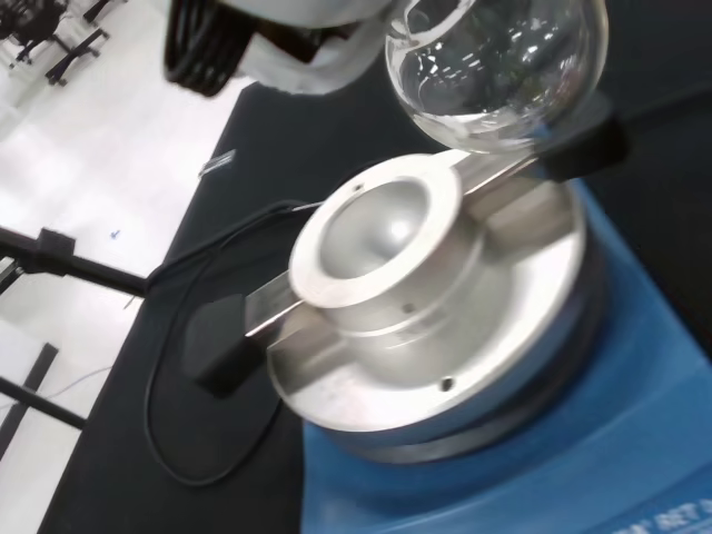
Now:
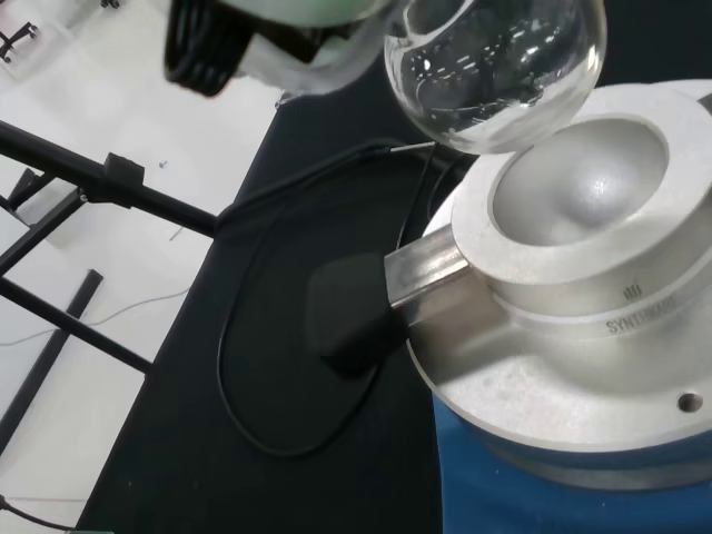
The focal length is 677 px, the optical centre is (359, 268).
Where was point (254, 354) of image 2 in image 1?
[176, 399]
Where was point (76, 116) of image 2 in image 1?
[26, 192]
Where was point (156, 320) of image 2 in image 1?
hidden
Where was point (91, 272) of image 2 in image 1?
[46, 345]
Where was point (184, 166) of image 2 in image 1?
[135, 233]
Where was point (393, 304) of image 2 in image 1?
[248, 333]
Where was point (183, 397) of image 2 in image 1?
[114, 445]
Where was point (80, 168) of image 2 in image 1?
[14, 244]
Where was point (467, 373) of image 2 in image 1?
[309, 383]
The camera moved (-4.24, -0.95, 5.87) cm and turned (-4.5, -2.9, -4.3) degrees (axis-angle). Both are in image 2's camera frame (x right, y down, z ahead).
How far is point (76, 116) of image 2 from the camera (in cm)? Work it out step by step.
Match in image 1: (26, 192)
Lens distortion: small
With the camera's turn undone = (26, 192) rotated by (4.5, 2.9, 4.3) degrees = (72, 117)
Parallax in x = 72 − 76 = -4 px, too small to triangulate
Depth by eye ≈ 373.1 cm
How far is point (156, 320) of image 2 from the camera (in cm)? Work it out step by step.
Match in image 1: hidden, so can't triangulate
Depth by eye ≈ 205.7 cm
